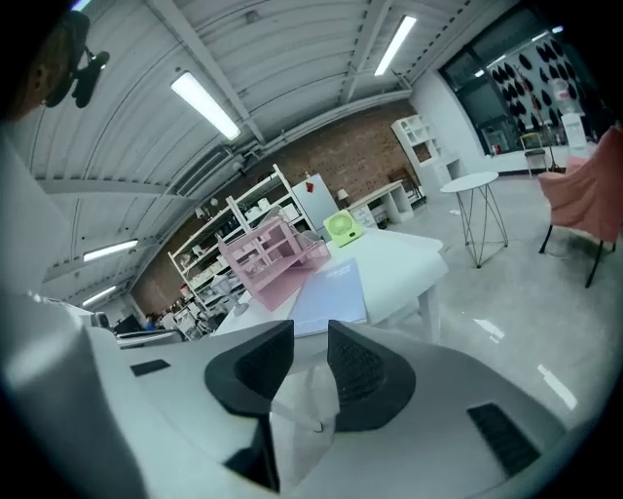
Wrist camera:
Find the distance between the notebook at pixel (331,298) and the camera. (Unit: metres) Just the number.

0.32

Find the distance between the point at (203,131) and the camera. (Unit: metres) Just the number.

1.51

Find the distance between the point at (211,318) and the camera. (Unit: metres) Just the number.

2.58

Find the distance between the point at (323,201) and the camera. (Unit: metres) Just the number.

2.37

